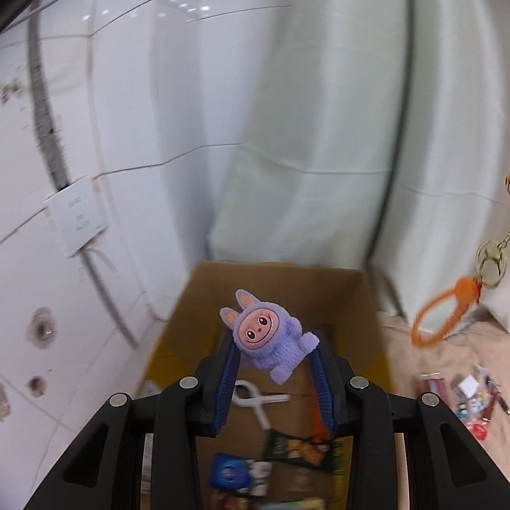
Would you say the purple plush is wider than 0.93 inches?
yes

how far away is the purple plush from the camera in this shot
Report lengths in inches.
It's roughly 3.9 inches from the lens.

Estimate how far from the lens the box @ (x=334, y=302) is. Report lengths in inches.
The depth is 14.9 inches.

